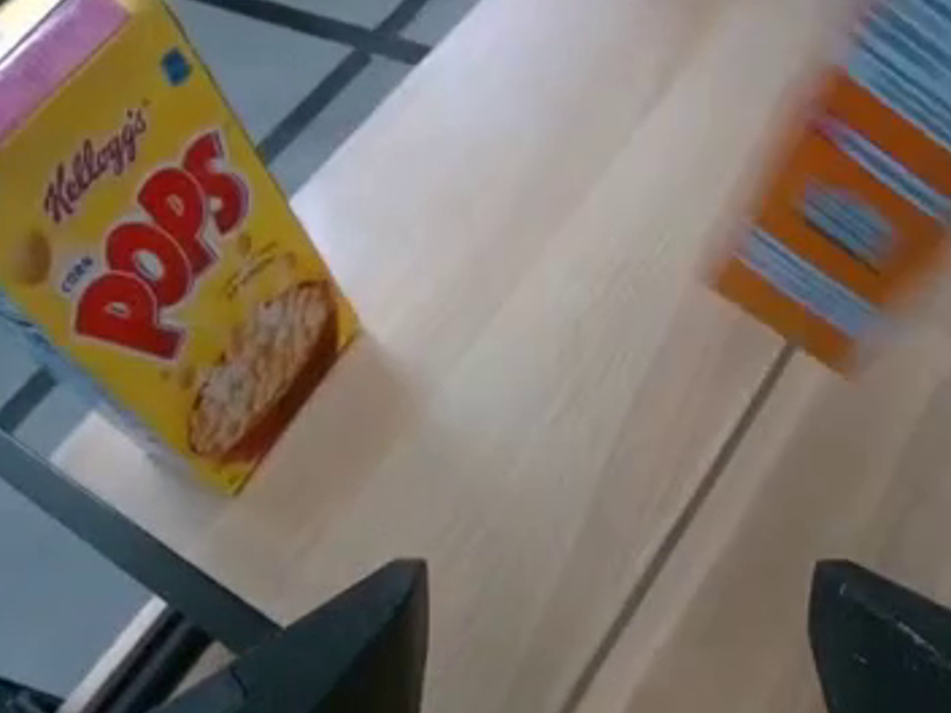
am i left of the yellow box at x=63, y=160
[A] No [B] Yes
A
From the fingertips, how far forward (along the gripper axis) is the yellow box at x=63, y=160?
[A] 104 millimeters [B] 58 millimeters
A
